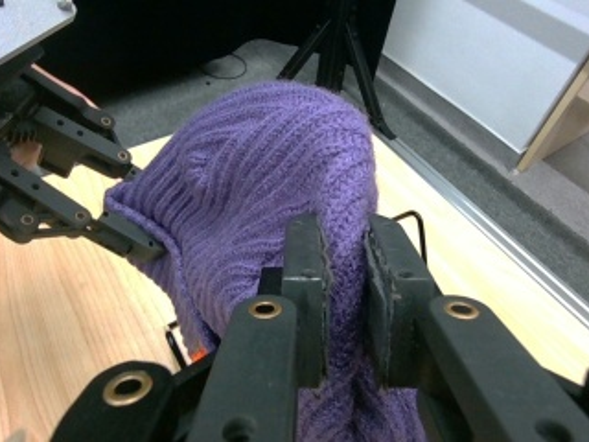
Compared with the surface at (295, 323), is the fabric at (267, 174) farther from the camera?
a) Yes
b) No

a

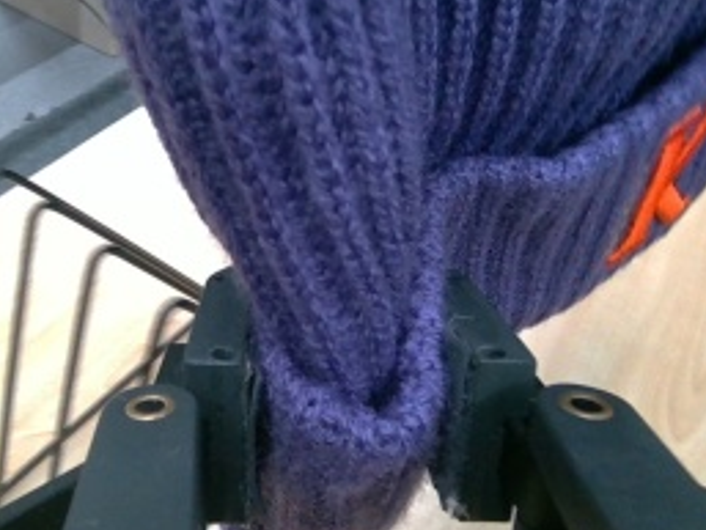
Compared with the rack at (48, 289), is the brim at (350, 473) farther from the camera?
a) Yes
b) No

b

